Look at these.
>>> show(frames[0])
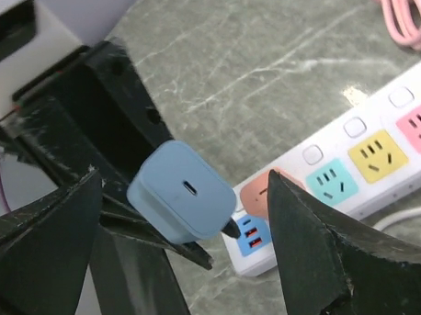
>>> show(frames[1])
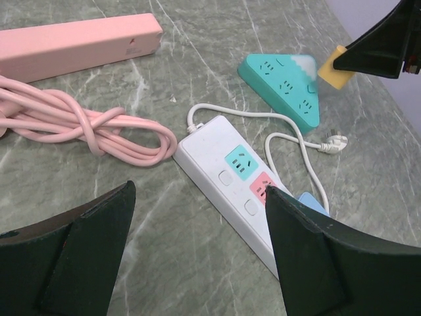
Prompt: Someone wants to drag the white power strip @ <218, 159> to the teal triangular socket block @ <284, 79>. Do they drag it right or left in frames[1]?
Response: right

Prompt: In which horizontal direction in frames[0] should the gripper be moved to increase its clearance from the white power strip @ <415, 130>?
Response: left

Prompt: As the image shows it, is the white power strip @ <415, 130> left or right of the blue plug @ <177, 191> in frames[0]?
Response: right

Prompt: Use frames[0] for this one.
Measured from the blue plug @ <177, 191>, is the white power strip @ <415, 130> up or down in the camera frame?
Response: up

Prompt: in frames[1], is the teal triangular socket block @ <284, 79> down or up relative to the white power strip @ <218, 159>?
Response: up

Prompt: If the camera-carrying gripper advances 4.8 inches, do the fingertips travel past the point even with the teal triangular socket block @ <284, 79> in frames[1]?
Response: no

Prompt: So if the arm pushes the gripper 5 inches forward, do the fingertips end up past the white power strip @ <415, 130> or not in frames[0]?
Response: yes

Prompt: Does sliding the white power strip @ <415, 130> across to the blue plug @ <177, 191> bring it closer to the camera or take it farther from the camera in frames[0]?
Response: closer

